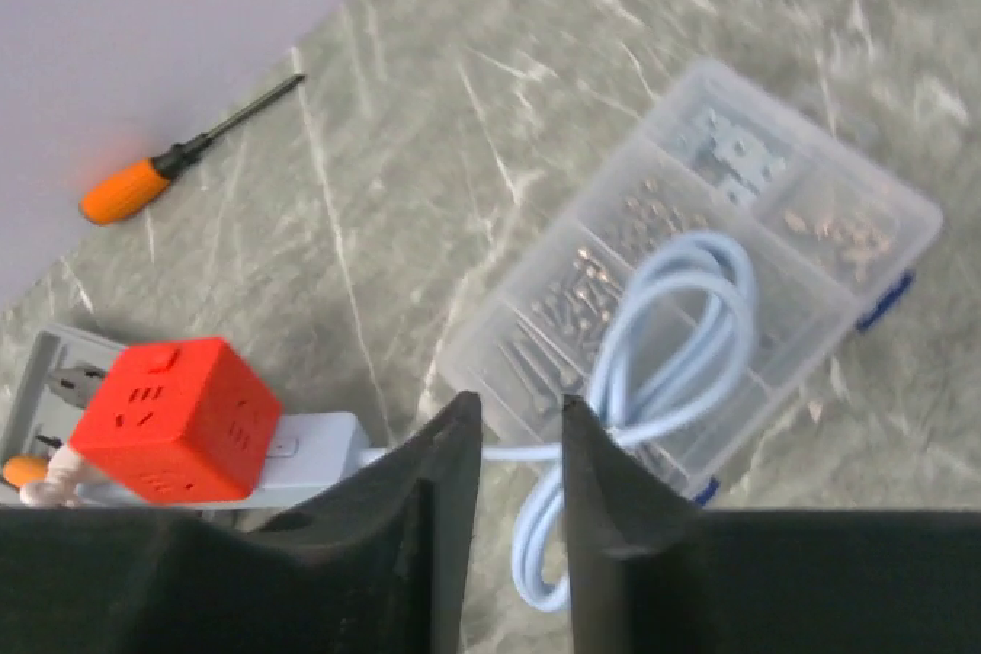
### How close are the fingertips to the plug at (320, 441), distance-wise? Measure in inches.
8.5 inches

